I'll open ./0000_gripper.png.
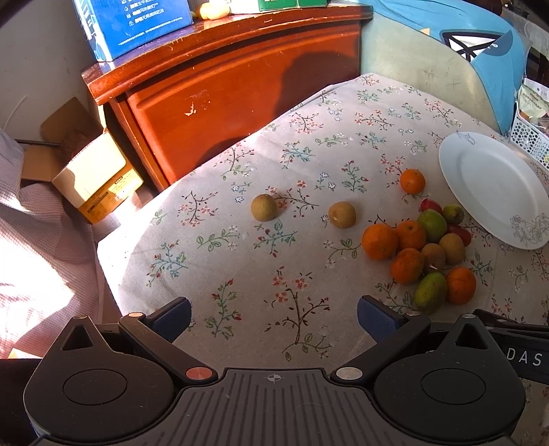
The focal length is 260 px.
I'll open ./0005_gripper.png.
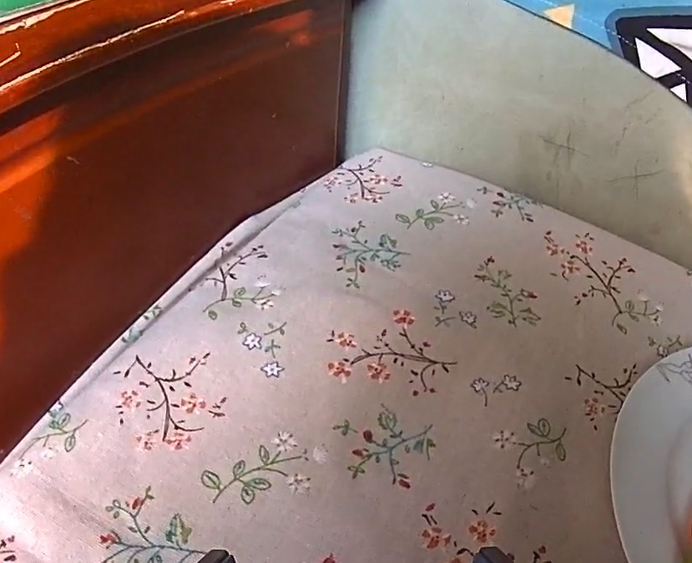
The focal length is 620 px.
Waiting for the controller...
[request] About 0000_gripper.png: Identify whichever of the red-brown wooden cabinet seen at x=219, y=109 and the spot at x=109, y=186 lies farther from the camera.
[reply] the spot at x=109, y=186
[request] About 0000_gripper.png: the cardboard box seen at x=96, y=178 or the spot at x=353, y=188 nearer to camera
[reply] the spot at x=353, y=188
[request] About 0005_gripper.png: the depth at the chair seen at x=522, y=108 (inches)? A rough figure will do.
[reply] approximately 15 inches
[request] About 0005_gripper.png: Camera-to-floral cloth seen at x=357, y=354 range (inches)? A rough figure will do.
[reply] approximately 12 inches
